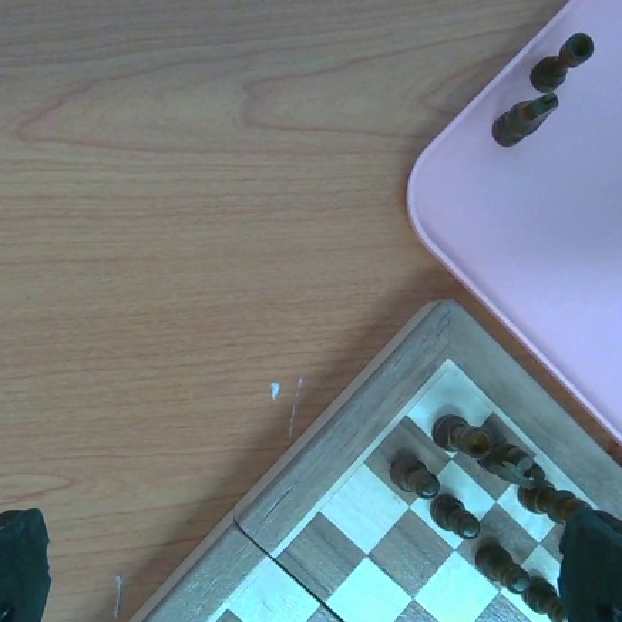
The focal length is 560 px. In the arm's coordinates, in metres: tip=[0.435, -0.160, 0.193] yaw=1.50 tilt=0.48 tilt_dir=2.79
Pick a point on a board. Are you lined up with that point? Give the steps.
Board: pixel (329, 580)
Where the gripper would land: (253, 426)
Gap right in the image: about 0.033 m
Gap up in the image: about -0.068 m
Image right, in the arm's axes = (cos(yaw), sin(yaw)) = (cos(1.50), sin(1.50)) = (0.071, 0.997)
Image up, in the arm's axes = (-sin(yaw), cos(yaw)) = (-0.997, 0.071)
Move = gap right * image right + gap up * image up = 0.033 * (0.071, 0.997) + (-0.068) * (-0.997, 0.071) = (0.070, 0.028) m
Target = tip + move = (0.435, -0.160) + (0.070, 0.028) = (0.505, -0.132) m
Distance to move = sqrt(0.070^2 + 0.028^2) = 0.075 m
Lined up (within 0.02 m)? 0.075 >= 0.02, so no
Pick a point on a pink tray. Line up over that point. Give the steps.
Pink tray: pixel (605, 234)
Where the gripper would land: (253, 426)
Gap right in the image: about 0.188 m
Gap up in the image: about 0.098 m
Image right, in the arm's axes = (cos(yaw), sin(yaw)) = (cos(1.50), sin(1.50)) = (0.071, 0.997)
Image up, in the arm's axes = (-sin(yaw), cos(yaw)) = (-0.997, 0.071)
Move = gap right * image right + gap up * image up = 0.188 * (0.071, 0.997) + 0.098 * (-0.997, 0.071) = (-0.084, 0.194) m
Target = tip + move = (0.435, -0.160) + (-0.084, 0.194) = (0.351, 0.034) m
Distance to move = sqrt((-0.084)^2 + 0.194^2) = 0.211 m
Already lined up (within 0.02 m)? 0.211 >= 0.02, so no
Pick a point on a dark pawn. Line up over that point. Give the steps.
Dark pawn: pixel (551, 71)
Where the gripper would land: (253, 426)
Gap right in the image: about 0.150 m
Gap up in the image: about 0.176 m
Image right, in the arm's axes = (cos(yaw), sin(yaw)) = (cos(1.50), sin(1.50)) = (0.071, 0.997)
Image up, in the arm's axes = (-sin(yaw), cos(yaw)) = (-0.997, 0.071)
Move = gap right * image right + gap up * image up = 0.150 * (0.071, 0.997) + 0.176 * (-0.997, 0.071) = (-0.165, 0.162) m
Target = tip + move = (0.435, -0.160) + (-0.165, 0.162) = (0.270, 0.002) m
Distance to move = sqrt((-0.165)^2 + 0.162^2) = 0.231 m
Already lined up (within 0.02 m)? 0.231 >= 0.02, so no
